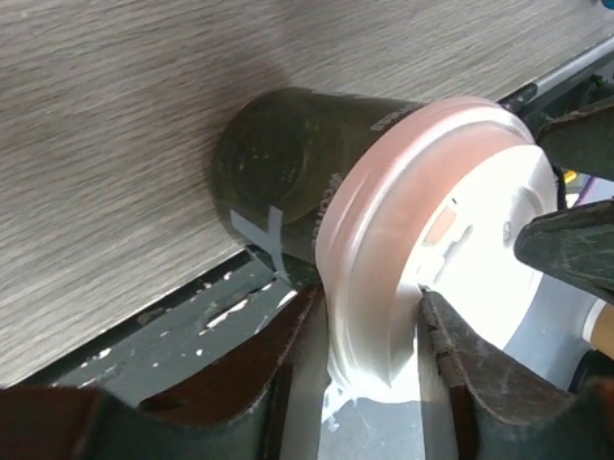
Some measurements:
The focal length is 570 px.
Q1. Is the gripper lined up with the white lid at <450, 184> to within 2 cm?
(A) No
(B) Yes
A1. A

